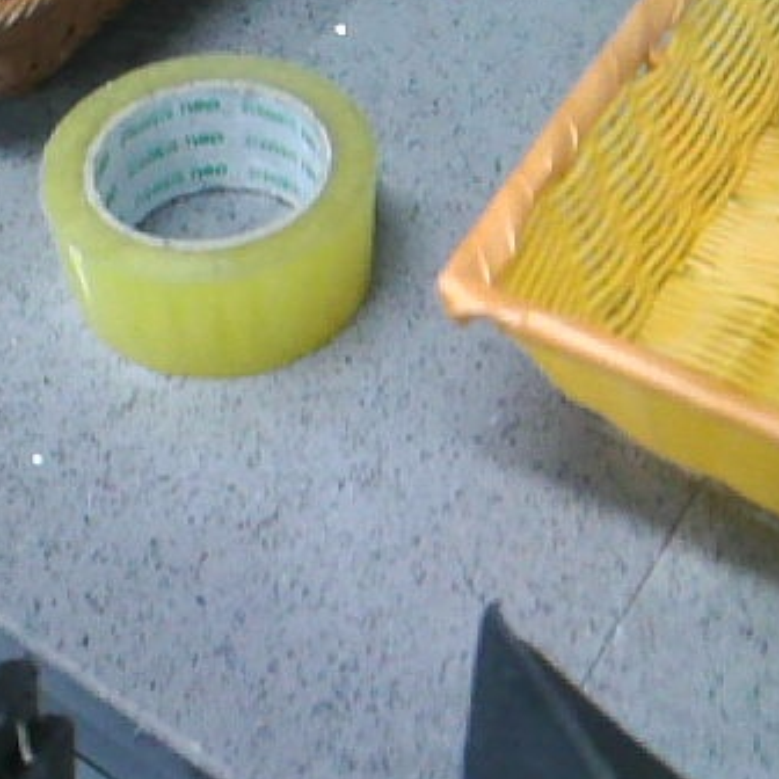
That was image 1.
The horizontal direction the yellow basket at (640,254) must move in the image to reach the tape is left.
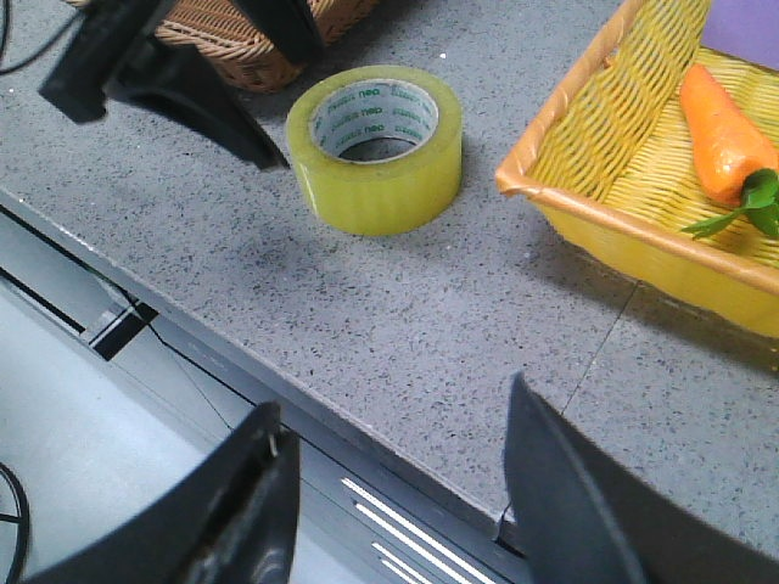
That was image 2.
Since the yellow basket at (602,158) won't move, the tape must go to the right in the image to meet it.
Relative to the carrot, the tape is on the left in the image.
